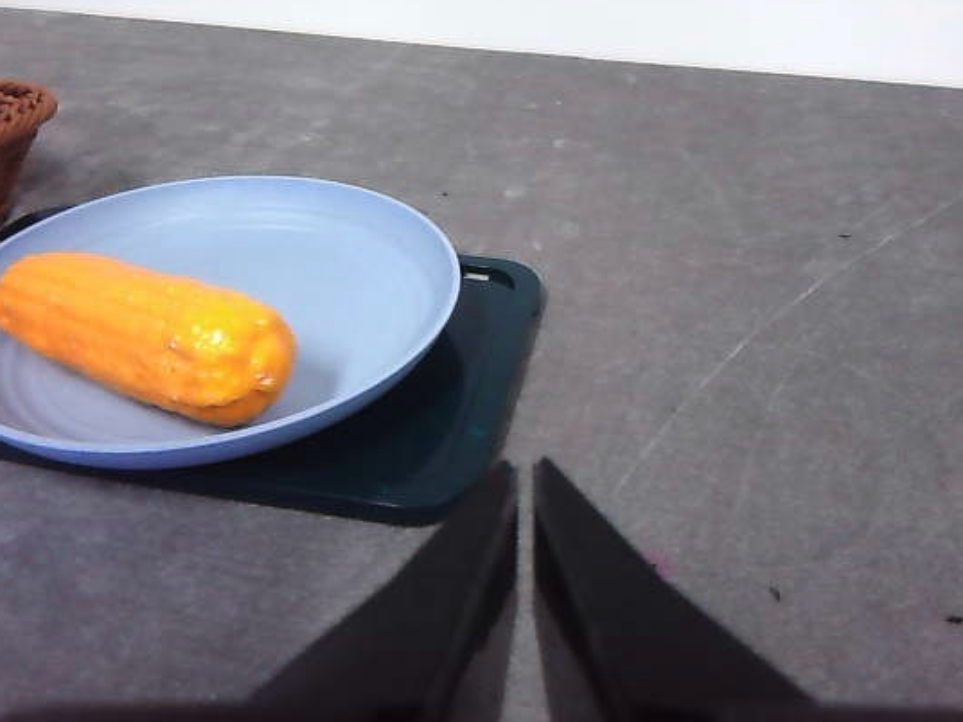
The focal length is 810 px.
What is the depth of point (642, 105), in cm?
62.1
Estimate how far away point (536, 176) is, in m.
0.505
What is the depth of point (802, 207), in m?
0.478
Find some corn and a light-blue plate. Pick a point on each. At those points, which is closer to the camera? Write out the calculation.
Corn: at (176, 343), depth ≈ 26.5 cm
Light-blue plate: at (356, 268), depth ≈ 38.0 cm
Compare the depths: 26.5 < 38.0
Closer to the camera: corn
